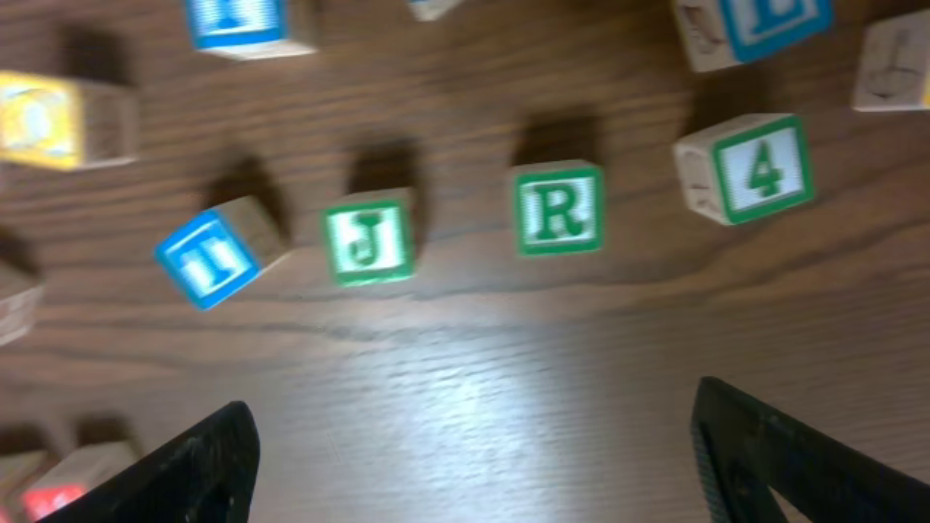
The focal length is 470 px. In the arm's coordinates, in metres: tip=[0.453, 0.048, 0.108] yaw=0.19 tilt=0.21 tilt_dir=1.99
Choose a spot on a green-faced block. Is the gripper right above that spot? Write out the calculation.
Green-faced block: pixel (560, 186)
Where the gripper would land: (474, 282)
Gap right in the picture: about 0.030 m
Gap up in the picture: about 0.044 m
Picture right, in the arm's axes = (cos(yaw), sin(yaw)) = (cos(0.19), sin(0.19)) = (0.982, 0.189)
Picture up, in the arm's axes = (-sin(yaw), cos(yaw)) = (-0.189, 0.982)
Move = gap right * picture right + gap up * picture up = 0.030 * (0.982, 0.189) + 0.044 * (-0.189, 0.982) = (0.021, 0.049) m
Goal = tip + move = (0.453, 0.048) + (0.021, 0.049) = (0.474, 0.097) m
Distance to move = sqrt(0.021^2 + 0.049^2) = 0.053 m
Lined up (within 0.02 m)? 0.053 >= 0.02, so no
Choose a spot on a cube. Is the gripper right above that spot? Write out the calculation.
Cube: pixel (224, 247)
Where the gripper would land: (474, 282)
Gap right in the picture: about -0.092 m
Gap up in the picture: about 0.021 m
Picture right, in the arm's axes = (cos(yaw), sin(yaw)) = (cos(0.19), sin(0.19)) = (0.982, 0.189)
Picture up, in the arm's axes = (-sin(yaw), cos(yaw)) = (-0.189, 0.982)
Move = gap right * picture right + gap up * picture up = -0.092 * (0.982, 0.189) + 0.021 * (-0.189, 0.982) = (-0.094, 0.003) m
Goal = tip + move = (0.453, 0.048) + (-0.094, 0.003) = (0.359, 0.051) m
Distance to move = sqrt((-0.094)^2 + 0.003^2) = 0.094 m
Lined up (within 0.02 m)? 0.094 >= 0.02, so no
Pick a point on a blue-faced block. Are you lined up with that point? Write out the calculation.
Blue-faced block: pixel (243, 29)
Where the gripper would land: (474, 282)
Gap right in the picture: about -0.075 m
Gap up in the picture: about 0.095 m
Picture right, in the arm's axes = (cos(yaw), sin(yaw)) = (cos(0.19), sin(0.19)) = (0.982, 0.189)
Picture up, in the arm's axes = (-sin(yaw), cos(yaw)) = (-0.189, 0.982)
Move = gap right * picture right + gap up * picture up = -0.075 * (0.982, 0.189) + 0.095 * (-0.189, 0.982) = (-0.092, 0.079) m
Goal = tip + move = (0.453, 0.048) + (-0.092, 0.079) = (0.361, 0.127) m
Distance to move = sqrt((-0.092)^2 + 0.079^2) = 0.121 m
Lined up (within 0.02 m)? 0.121 >= 0.02, so no
